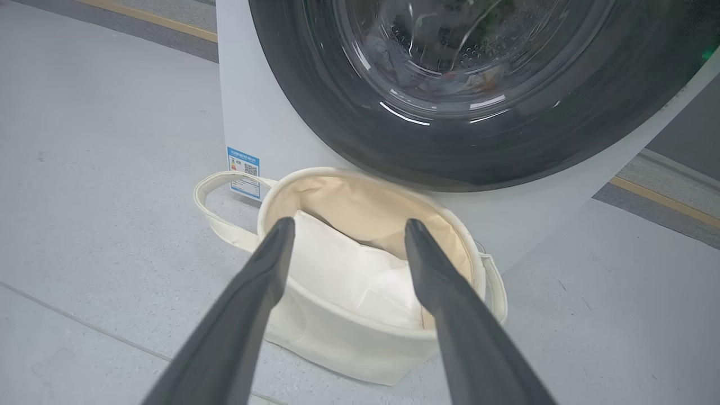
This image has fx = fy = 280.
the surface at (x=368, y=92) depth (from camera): 37.7 cm.
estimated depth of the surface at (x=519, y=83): 34.7 cm.
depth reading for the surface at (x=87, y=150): 61.7 cm.
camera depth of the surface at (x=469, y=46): 37.4 cm.
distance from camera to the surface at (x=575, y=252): 76.5 cm.
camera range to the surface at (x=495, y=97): 35.8 cm.
